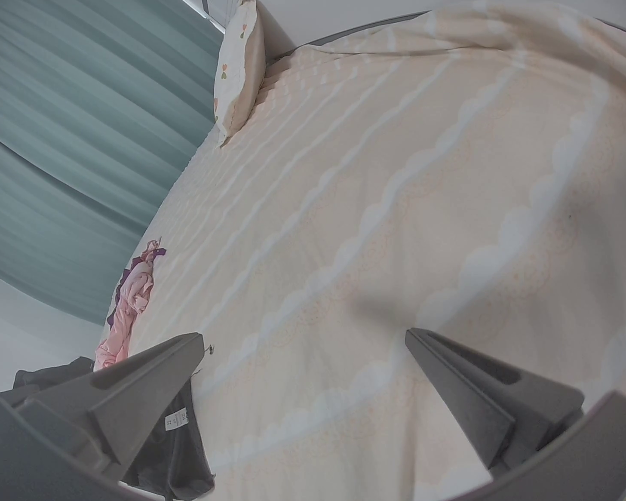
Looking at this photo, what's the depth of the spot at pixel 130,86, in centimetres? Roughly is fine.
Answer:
92cm.
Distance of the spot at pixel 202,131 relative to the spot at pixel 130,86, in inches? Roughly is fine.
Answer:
24in.
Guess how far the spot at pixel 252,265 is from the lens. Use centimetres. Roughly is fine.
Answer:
24cm.
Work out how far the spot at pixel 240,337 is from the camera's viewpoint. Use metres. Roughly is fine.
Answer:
0.20m.
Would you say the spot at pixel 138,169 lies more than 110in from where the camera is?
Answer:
No.
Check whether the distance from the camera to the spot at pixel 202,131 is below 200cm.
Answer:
Yes.
